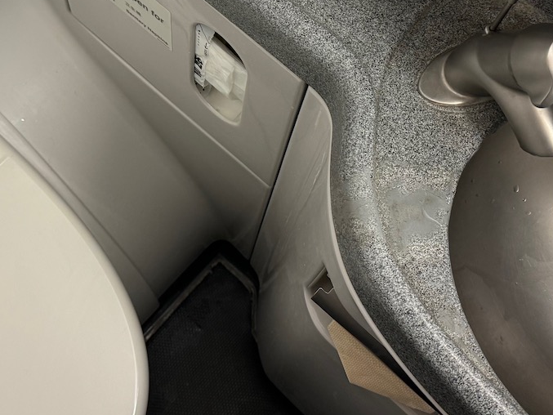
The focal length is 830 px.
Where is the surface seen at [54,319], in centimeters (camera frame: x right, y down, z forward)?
(-27, 14, 101)

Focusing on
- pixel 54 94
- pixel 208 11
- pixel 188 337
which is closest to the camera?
pixel 208 11

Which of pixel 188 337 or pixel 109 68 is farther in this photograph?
pixel 188 337

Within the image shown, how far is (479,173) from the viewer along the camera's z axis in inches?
29.0

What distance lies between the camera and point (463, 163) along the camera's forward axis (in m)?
0.70

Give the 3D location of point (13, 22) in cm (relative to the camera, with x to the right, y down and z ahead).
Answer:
(-38, -26, 115)

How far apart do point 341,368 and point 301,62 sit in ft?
1.31

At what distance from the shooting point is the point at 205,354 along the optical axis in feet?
4.63

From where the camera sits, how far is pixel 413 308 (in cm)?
67

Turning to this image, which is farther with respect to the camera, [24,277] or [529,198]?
[24,277]

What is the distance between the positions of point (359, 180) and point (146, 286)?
2.41 feet

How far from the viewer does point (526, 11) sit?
2.42 feet

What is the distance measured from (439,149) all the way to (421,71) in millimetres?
68

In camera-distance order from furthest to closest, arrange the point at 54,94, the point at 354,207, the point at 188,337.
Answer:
the point at 188,337 → the point at 54,94 → the point at 354,207

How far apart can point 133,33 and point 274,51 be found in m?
0.33

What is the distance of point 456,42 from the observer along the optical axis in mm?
724

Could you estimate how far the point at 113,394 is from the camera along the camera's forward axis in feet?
3.27

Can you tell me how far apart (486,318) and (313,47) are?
27 centimetres

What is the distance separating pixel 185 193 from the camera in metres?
1.30

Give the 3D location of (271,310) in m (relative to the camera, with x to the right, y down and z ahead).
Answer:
(-0.01, 0.14, 1.16)

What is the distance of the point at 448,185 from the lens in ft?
2.29

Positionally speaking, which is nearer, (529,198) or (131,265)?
(529,198)

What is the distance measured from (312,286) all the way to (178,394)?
1.87 ft
